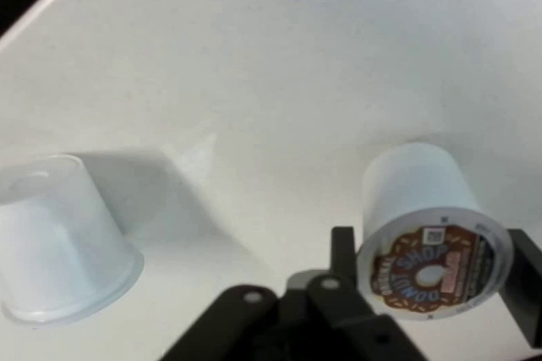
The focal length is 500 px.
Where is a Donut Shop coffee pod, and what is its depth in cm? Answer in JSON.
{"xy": [435, 254], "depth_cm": 15.3}
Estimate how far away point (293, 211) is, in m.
0.198
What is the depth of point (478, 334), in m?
0.258
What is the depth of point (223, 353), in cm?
9.7
